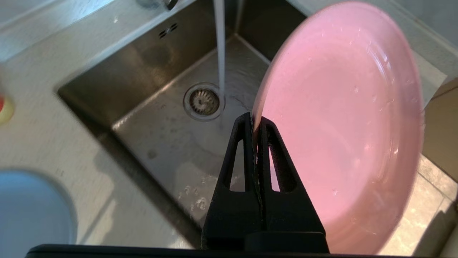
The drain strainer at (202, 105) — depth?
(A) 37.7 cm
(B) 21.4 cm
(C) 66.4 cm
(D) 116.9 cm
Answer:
C
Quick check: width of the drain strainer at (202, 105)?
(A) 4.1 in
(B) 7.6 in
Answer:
A
